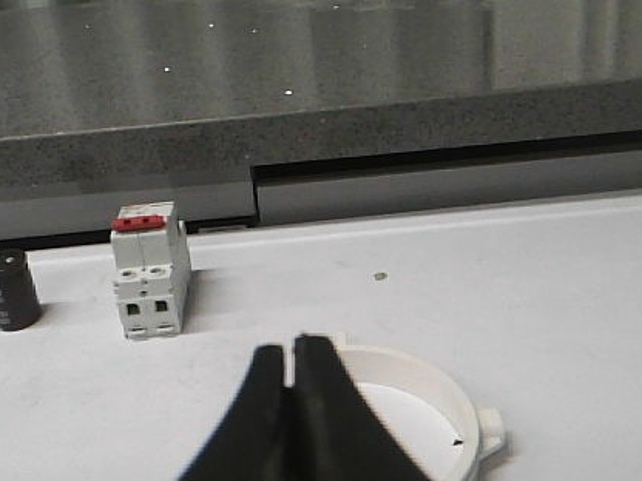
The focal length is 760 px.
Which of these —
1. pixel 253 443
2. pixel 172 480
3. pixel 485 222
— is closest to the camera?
pixel 253 443

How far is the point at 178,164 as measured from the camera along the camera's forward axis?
553mm

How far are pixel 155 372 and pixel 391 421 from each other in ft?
0.465

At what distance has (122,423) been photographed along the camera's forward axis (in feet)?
1.344

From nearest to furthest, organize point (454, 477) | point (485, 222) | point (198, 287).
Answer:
point (454, 477), point (198, 287), point (485, 222)

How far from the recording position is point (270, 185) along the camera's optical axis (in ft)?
1.917

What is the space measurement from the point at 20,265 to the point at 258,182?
0.187m

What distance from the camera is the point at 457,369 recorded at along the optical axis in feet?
1.406

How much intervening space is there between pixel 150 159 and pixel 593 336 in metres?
0.319

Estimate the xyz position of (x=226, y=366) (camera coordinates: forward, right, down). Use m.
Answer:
(0.446, -0.055, 0.073)

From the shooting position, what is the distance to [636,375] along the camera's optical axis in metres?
0.414

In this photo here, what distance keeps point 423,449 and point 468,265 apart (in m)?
0.174

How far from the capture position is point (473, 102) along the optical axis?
54.1 centimetres

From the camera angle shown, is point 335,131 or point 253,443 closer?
point 253,443

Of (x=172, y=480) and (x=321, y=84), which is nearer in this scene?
(x=172, y=480)

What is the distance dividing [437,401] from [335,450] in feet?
1.070

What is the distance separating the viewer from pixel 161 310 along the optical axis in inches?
18.42

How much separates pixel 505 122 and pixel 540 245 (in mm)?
91

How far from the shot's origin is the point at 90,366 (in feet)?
1.496

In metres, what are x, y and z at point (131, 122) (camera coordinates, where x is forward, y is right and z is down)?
(0.550, -0.139, -0.087)

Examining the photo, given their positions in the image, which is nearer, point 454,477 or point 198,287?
point 454,477

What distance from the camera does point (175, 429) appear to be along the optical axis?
1.318 feet

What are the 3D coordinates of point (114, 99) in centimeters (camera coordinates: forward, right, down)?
(60.7, -16.8, -11.5)
